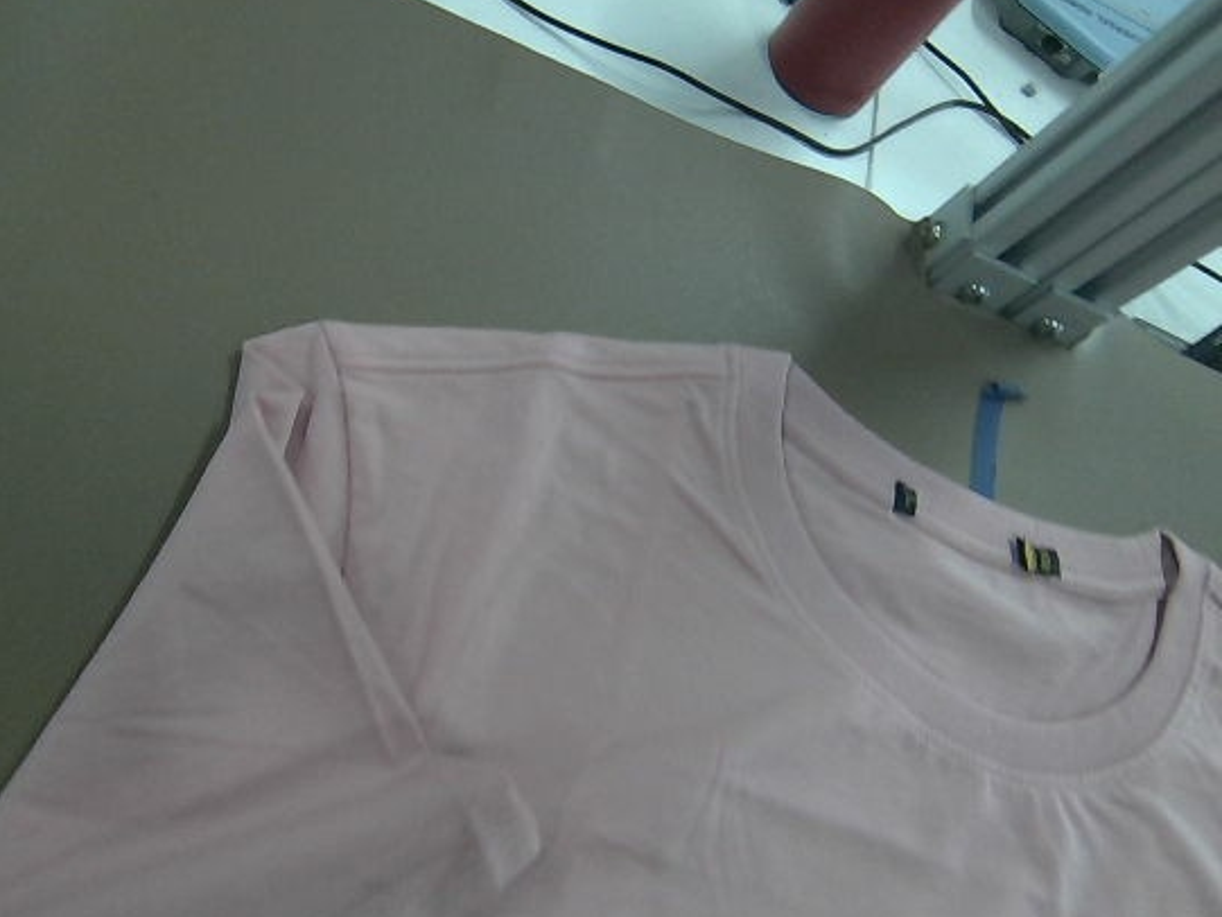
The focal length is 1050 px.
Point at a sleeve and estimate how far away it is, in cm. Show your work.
Pixel: (231, 832)
Edge pixels: (89, 665), (493, 896)
Span in the image = sqrt((493 - 89)^2 + (896 - 665)^2) = 465 px
Physical span ≈ 10.8 cm
Depth = focal length * physical span / span in the image = 1050 * 10.8 / 465 = 24.4 cm
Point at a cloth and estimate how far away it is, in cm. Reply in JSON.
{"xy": [540, 678], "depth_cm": 27.3}
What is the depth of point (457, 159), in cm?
32.8
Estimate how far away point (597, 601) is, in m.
0.29
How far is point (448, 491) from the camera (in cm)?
28.4
